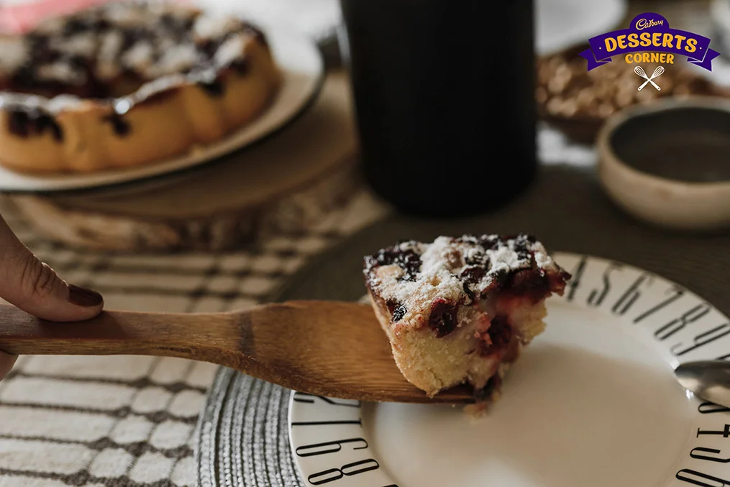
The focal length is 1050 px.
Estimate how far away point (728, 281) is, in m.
0.60
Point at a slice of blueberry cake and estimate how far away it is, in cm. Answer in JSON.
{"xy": [461, 306], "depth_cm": 51.6}
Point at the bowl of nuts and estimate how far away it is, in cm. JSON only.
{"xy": [603, 90], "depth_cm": 75.4}
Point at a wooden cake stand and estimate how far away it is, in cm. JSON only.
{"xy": [218, 192], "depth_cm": 72.9}
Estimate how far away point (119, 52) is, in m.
0.85
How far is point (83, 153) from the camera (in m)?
0.70
